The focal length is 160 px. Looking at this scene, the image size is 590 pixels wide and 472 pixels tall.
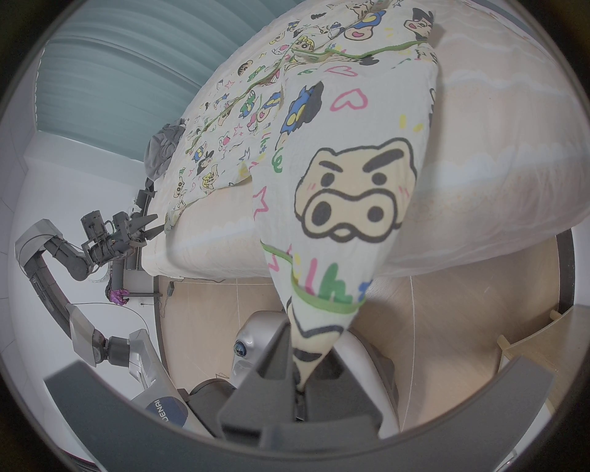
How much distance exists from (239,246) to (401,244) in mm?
168

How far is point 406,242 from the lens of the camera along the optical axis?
0.10 meters

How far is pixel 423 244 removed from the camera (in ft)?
0.30

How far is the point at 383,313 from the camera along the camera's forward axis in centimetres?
42.6

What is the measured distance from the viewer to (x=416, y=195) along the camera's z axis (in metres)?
0.09

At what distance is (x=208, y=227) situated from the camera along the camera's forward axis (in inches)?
8.71

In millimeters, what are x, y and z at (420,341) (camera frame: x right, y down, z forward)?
(375, 313, 342)

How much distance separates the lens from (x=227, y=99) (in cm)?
27.2

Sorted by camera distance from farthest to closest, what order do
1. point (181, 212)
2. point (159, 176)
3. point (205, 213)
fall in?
point (159, 176) > point (181, 212) > point (205, 213)

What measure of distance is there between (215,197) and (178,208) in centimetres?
18.1

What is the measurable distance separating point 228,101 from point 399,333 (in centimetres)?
75.7

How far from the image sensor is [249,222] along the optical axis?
0.553 ft

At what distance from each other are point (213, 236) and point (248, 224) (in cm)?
8.0

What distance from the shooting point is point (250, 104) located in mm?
210

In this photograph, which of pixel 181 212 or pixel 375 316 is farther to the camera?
pixel 375 316

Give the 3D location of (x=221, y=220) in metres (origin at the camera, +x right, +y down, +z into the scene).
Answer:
(-0.097, -0.021, 0.199)

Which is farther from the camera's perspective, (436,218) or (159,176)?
(159,176)

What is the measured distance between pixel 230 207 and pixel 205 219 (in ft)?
0.24

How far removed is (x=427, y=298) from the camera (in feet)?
1.21

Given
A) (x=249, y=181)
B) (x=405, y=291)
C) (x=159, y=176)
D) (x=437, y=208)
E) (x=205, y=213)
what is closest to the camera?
(x=437, y=208)

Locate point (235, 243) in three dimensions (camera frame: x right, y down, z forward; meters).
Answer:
(-0.072, 0.009, 0.188)

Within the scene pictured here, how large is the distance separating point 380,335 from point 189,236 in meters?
0.58
